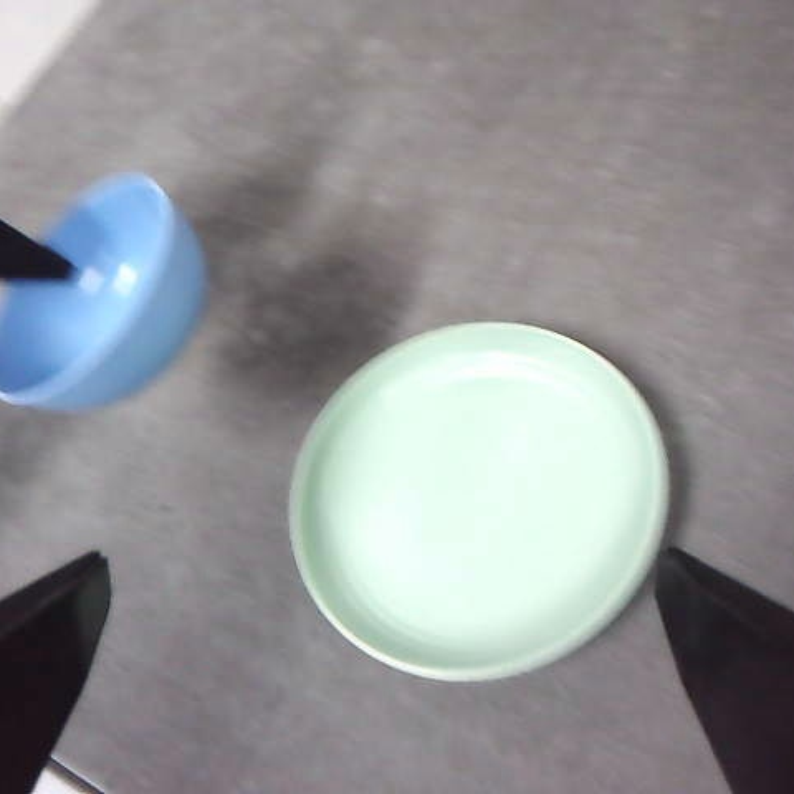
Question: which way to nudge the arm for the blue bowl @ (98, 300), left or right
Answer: Left for the blue bowl @ (98, 300).

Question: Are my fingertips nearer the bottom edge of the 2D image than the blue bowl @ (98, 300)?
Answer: Yes.

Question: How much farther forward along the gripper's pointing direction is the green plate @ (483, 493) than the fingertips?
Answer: Approximately 259 mm.

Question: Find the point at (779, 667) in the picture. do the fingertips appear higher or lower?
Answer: In the picture, the fingertips appear higher than the point at (779, 667).

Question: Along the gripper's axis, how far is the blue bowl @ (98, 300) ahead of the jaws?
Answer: The blue bowl @ (98, 300) is 336 mm ahead.

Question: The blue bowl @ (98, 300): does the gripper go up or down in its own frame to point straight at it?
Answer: To aim directly at the blue bowl @ (98, 300), the end effector must shift, in its own frame, down.

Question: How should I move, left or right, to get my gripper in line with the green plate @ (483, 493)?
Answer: For the green plate @ (483, 493), it's right.

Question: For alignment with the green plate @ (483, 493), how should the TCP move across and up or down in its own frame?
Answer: It's 56 mm right and 128 mm down in the gripper's frame.

